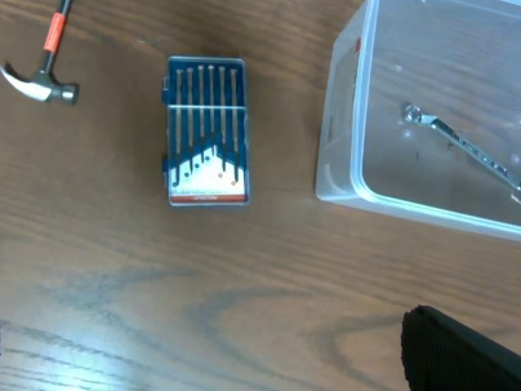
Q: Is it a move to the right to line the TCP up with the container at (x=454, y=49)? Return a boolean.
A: true
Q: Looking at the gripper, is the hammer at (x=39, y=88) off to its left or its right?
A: left
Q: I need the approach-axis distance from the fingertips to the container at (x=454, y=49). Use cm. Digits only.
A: 36.8
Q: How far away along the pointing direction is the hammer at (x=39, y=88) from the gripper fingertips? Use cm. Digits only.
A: 27.8
